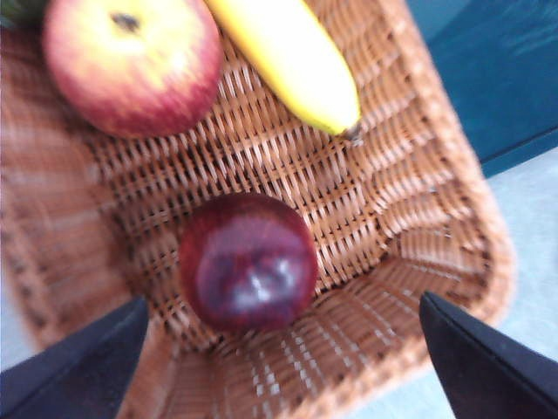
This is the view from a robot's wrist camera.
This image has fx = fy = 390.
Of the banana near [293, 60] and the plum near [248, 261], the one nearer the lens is the plum.
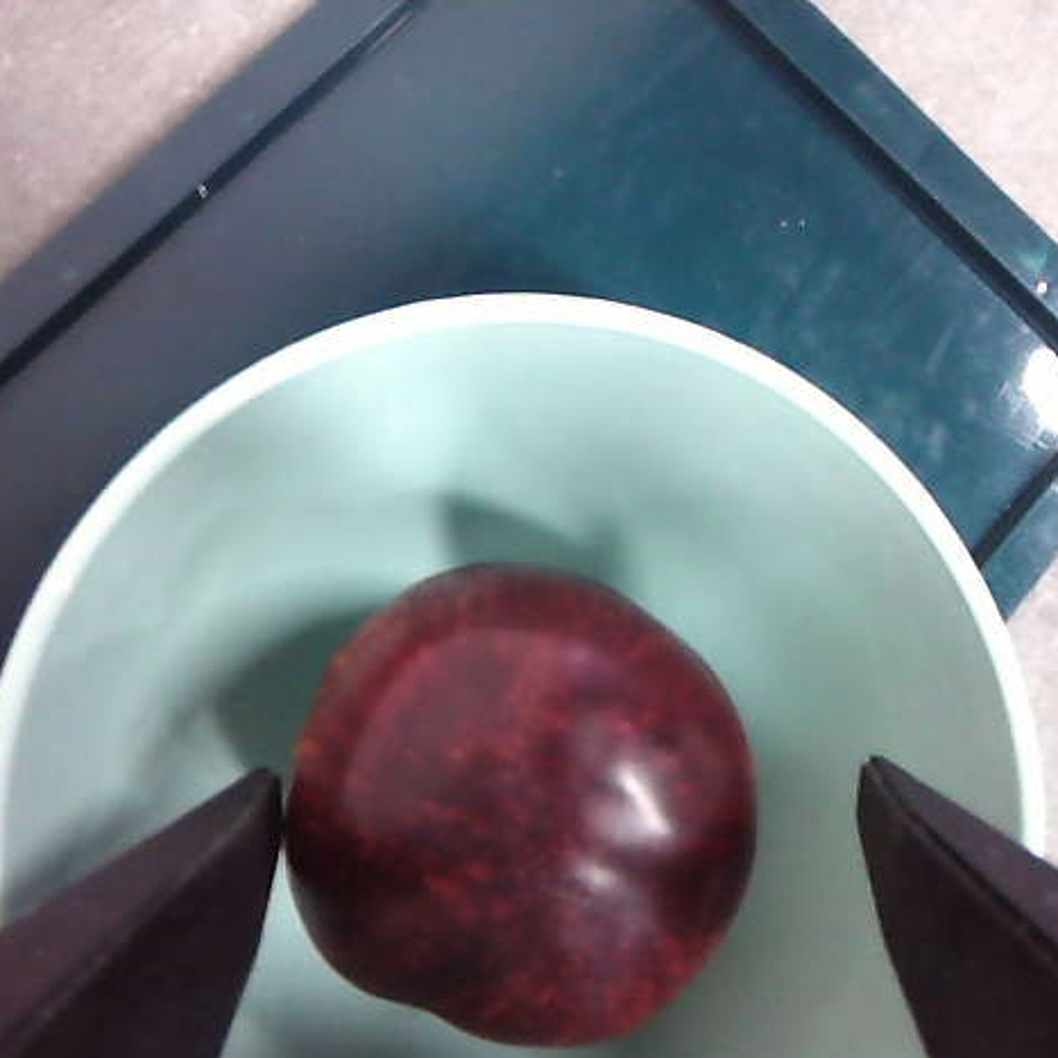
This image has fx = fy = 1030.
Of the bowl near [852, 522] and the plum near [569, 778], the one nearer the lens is the plum.
